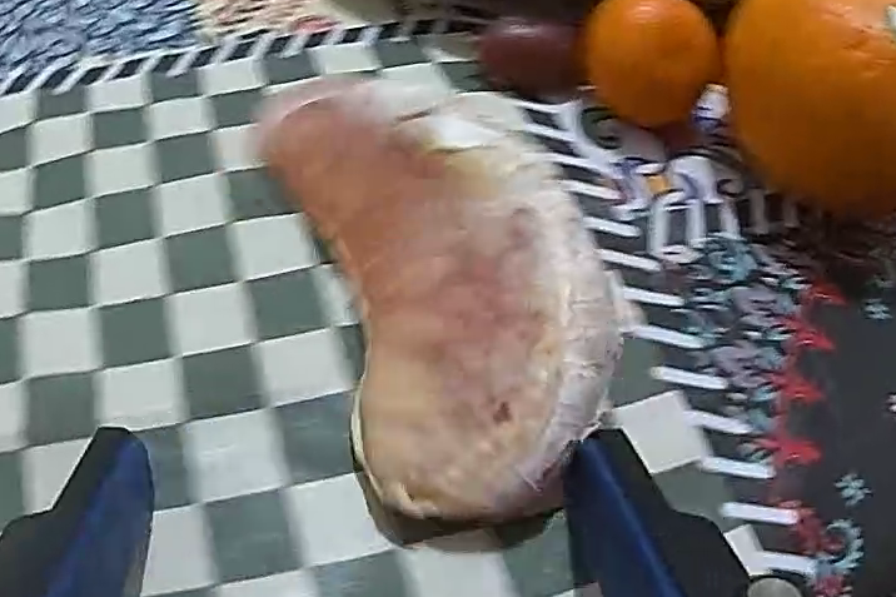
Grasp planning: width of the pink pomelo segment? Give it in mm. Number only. 41
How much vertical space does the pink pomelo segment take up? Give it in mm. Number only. 28
